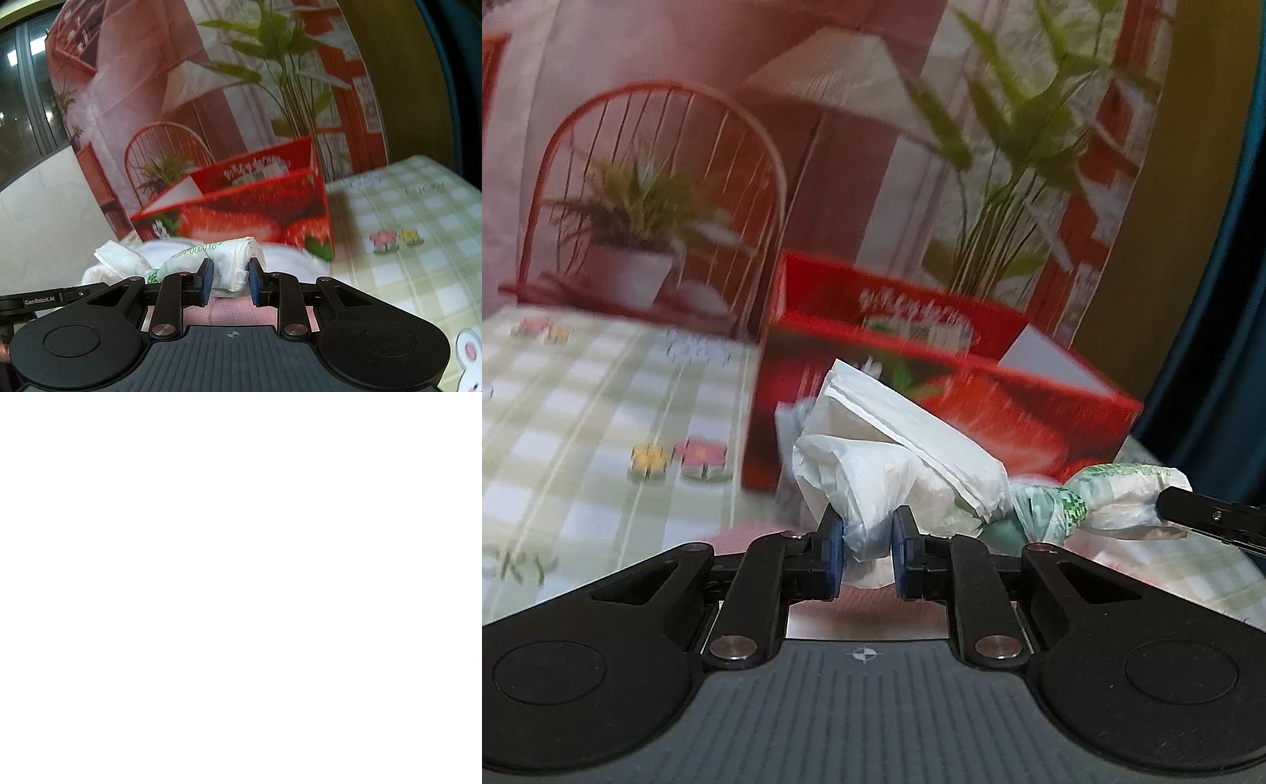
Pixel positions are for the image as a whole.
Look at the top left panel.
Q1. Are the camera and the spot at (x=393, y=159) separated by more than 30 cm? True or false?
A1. True

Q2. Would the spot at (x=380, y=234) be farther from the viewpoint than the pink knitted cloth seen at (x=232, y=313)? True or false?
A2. True

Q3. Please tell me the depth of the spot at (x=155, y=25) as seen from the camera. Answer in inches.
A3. It's about 19.6 in away.

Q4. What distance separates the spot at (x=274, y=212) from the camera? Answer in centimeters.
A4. I'd estimate 25.8 cm.

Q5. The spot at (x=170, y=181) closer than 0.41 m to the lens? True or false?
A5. False

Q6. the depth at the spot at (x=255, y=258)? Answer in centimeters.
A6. Roughly 13.4 cm from the viewpoint.

